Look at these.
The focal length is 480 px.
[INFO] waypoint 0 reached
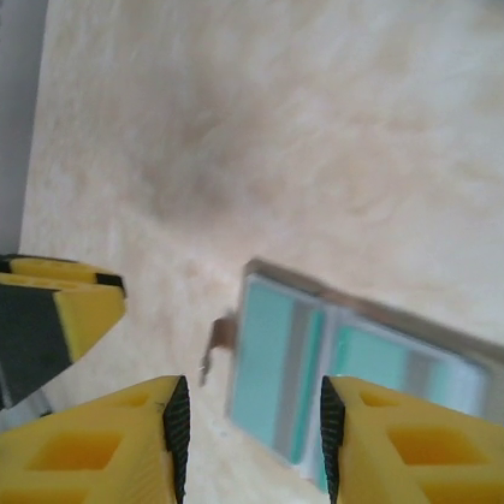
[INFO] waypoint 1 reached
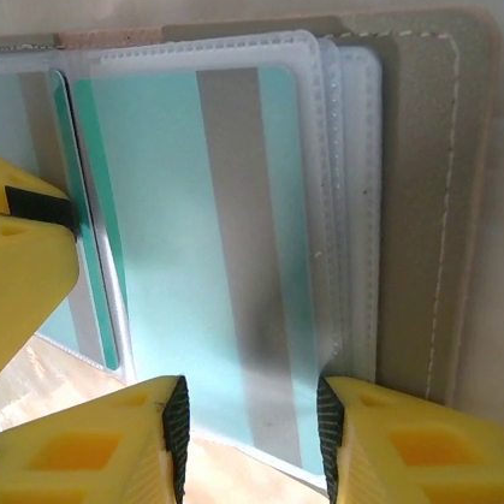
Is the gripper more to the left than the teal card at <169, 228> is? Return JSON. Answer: {"value": false}
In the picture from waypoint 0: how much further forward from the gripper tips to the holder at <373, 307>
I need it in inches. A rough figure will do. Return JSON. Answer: {"value_in": 5}
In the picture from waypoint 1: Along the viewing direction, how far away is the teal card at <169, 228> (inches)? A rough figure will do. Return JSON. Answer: {"value_in": 4}
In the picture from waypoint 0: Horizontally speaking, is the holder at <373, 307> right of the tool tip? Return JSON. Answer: {"value": true}
